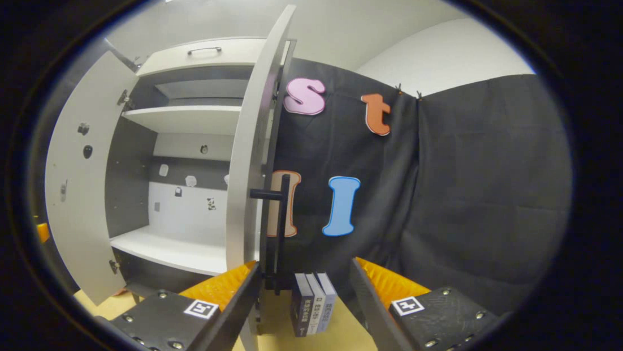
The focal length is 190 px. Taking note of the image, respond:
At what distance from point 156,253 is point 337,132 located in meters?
0.884

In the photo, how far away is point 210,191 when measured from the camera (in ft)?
1.886

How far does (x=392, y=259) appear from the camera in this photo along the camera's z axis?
31.64 inches

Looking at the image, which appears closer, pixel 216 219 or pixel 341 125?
pixel 216 219

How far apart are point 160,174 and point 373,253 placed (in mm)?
1033

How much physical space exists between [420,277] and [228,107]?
3.388 ft

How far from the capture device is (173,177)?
53.7cm

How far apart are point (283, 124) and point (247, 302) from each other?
0.759 m

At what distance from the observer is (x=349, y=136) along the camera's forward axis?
801mm

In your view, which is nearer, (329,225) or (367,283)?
(367,283)

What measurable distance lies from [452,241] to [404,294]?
75.2cm

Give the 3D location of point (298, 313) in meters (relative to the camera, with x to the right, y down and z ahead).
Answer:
(-0.035, 0.502, 0.424)

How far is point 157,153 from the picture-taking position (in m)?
0.510

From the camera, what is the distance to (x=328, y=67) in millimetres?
850

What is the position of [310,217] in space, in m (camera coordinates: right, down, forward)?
(-0.005, 0.207, 0.767)

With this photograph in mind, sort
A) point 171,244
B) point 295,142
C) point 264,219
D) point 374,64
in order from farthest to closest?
point 374,64, point 295,142, point 171,244, point 264,219

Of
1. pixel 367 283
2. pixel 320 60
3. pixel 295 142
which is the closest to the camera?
pixel 367 283

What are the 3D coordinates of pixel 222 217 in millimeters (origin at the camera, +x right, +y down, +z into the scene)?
(-320, 168, 578)

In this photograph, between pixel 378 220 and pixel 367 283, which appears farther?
pixel 378 220

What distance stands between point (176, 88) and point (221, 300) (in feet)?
2.363

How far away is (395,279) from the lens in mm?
98

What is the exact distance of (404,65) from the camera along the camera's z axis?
3.848ft

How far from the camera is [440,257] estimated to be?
0.565 meters
